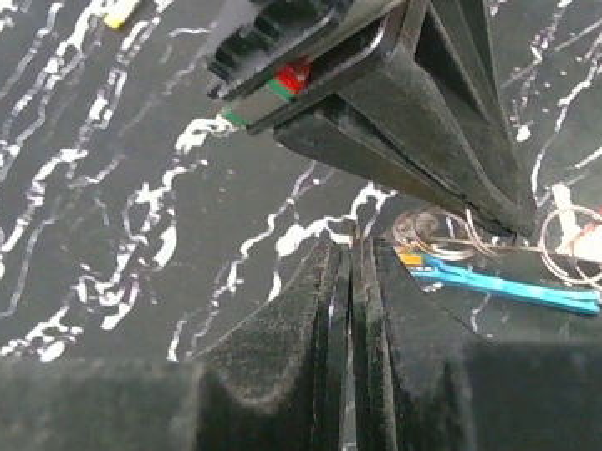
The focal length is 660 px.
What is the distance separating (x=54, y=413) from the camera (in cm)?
3.4

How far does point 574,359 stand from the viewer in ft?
0.111

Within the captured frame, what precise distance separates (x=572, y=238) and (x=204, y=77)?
0.857 ft

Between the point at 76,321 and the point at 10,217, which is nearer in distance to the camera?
the point at 76,321

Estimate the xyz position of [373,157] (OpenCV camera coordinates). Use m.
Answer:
(0.020, -0.018, 0.176)

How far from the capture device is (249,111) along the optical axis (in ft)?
0.575

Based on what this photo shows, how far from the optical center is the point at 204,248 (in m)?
0.419

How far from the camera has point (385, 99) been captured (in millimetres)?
151

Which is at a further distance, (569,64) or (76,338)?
(76,338)

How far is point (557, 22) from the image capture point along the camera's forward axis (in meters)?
0.347

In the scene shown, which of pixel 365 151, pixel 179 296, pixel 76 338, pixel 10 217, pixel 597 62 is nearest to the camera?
pixel 365 151

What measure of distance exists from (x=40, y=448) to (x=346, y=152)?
0.490 feet

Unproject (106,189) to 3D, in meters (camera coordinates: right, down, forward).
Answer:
(-0.132, -0.026, 0.465)

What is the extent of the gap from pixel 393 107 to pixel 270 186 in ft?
0.843

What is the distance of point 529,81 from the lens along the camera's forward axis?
0.348m

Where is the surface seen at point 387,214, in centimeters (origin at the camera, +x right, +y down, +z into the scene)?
(4.9, -0.6, 36.9)

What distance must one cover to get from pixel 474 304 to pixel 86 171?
0.288m

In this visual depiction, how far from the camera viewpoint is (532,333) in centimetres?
32.2

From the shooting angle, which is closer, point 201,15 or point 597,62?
point 597,62

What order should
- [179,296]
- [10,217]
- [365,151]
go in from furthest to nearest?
[10,217] > [179,296] > [365,151]

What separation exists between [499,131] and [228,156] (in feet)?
0.863

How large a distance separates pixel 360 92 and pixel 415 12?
0.88 inches

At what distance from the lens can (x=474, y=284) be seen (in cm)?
33.8
